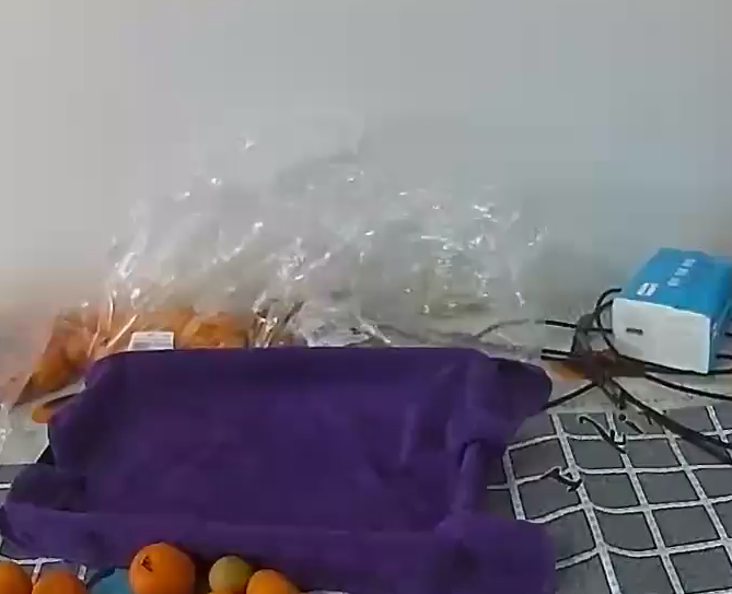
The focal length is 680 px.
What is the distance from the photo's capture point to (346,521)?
1.334 ft

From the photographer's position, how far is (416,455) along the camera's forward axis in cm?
45.0

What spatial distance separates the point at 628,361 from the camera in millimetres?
543

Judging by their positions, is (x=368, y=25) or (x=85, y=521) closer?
(x=85, y=521)

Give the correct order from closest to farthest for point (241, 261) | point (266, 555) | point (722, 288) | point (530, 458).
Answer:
1. point (266, 555)
2. point (530, 458)
3. point (722, 288)
4. point (241, 261)

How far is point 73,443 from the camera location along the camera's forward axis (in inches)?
19.36

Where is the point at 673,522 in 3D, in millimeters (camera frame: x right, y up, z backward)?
(188, -137, -367)

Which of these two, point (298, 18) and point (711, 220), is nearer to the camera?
point (298, 18)

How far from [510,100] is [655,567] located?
443 mm

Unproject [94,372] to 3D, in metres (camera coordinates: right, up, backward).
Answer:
(-0.244, -0.056, -0.566)

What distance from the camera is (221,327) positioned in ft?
2.027

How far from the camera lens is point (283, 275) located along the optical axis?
2.087ft

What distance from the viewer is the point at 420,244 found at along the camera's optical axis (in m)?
0.598

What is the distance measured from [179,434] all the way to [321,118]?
12.36 inches

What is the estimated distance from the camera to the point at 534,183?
0.643m

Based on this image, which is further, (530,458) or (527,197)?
(527,197)

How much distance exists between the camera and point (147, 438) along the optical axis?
20.45 inches

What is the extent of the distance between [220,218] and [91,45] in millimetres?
234

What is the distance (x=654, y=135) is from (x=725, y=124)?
7.9 centimetres

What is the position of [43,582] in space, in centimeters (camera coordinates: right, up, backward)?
(-20.9, -15.9, -35.7)

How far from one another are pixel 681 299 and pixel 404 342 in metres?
0.236

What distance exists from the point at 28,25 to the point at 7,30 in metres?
0.029

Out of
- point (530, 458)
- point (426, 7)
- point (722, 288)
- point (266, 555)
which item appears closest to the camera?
point (266, 555)
